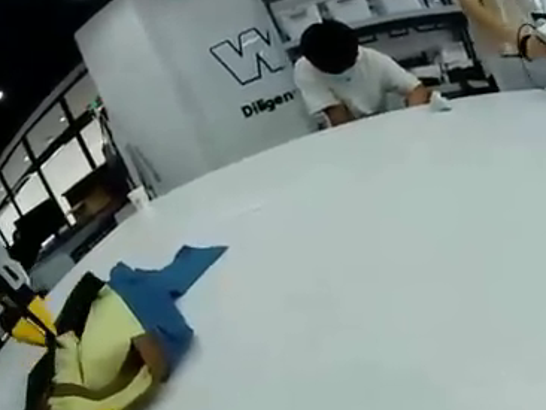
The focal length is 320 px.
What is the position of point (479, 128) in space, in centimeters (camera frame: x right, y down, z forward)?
(40.5, -17.8, 52.7)

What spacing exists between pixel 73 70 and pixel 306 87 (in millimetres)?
3564

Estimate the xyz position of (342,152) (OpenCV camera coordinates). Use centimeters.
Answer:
(14.9, -11.8, 67.7)

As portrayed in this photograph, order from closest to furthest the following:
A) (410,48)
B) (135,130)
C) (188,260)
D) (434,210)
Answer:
(434,210)
(188,260)
(410,48)
(135,130)

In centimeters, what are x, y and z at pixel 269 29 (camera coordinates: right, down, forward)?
(-3.7, -155.8, 245.3)

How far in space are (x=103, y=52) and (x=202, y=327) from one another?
3.09 meters

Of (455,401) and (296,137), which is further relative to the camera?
(296,137)

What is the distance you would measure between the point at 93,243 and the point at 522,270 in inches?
104.68

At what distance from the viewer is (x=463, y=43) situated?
1.99 metres

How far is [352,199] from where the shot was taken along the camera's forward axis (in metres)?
0.41

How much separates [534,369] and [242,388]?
18.4 centimetres

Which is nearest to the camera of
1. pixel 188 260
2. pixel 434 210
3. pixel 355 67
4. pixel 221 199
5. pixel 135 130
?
pixel 434 210

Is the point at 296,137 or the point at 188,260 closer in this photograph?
the point at 188,260

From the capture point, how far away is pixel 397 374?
0.15 meters

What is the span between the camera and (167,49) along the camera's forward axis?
8.324 ft

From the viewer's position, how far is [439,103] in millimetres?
778

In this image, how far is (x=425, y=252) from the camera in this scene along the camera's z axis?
0.797 feet

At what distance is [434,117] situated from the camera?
2.411 feet

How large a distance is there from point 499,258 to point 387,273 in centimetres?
9.5

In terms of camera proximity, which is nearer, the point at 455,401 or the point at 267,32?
the point at 455,401

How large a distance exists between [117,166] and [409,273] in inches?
111.58

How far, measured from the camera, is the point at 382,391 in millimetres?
142

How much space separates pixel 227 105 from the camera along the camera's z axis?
273.9 cm
